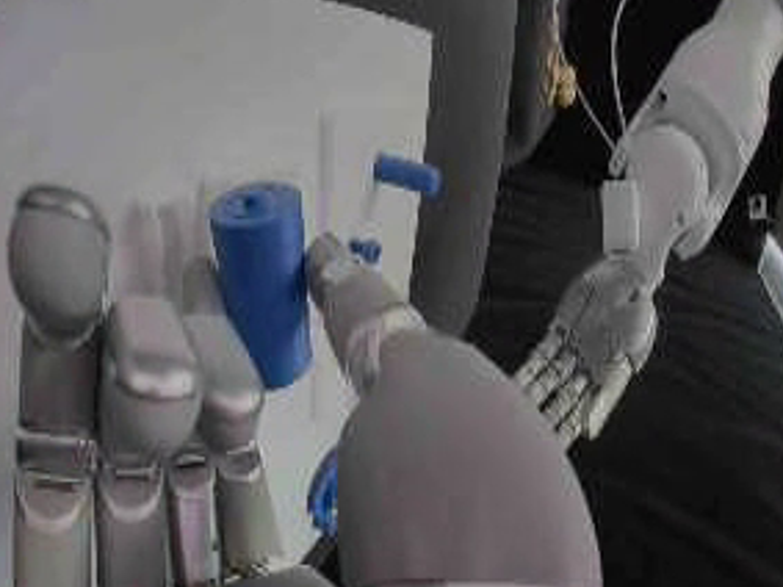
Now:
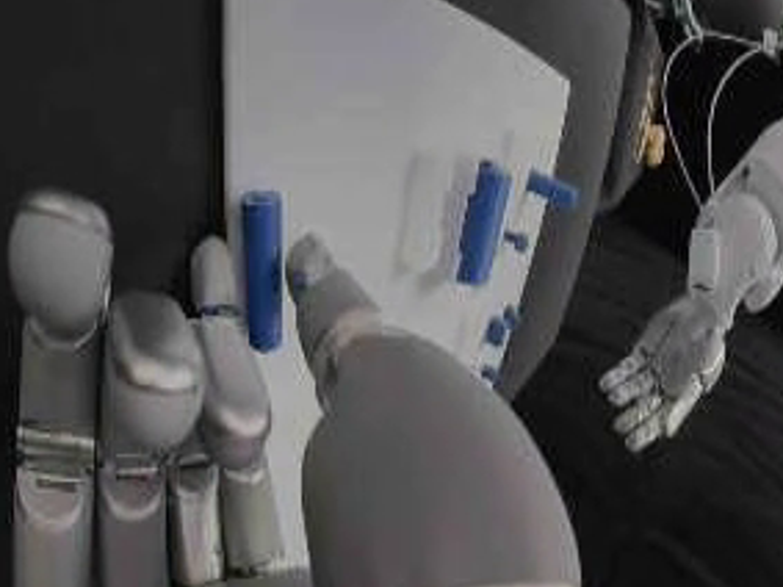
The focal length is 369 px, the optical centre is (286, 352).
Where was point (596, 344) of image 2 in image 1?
[523, 297]
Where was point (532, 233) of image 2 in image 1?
[398, 230]
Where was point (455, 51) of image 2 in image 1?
[190, 51]
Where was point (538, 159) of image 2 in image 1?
[399, 141]
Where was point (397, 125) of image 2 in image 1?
[93, 197]
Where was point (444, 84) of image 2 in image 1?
[175, 104]
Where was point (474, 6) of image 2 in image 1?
out of view
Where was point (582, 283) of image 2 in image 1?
[503, 237]
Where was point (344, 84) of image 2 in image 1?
out of view
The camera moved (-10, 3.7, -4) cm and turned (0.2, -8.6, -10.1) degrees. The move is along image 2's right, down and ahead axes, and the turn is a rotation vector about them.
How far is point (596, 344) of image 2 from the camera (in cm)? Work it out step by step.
In image 1: (523, 297)
Lens distortion: too large to triangulate
Depth ~ 116.3 cm
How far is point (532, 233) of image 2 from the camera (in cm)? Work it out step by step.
In image 1: (398, 230)
Lens distortion: too large to triangulate
Depth ~ 35.1 cm
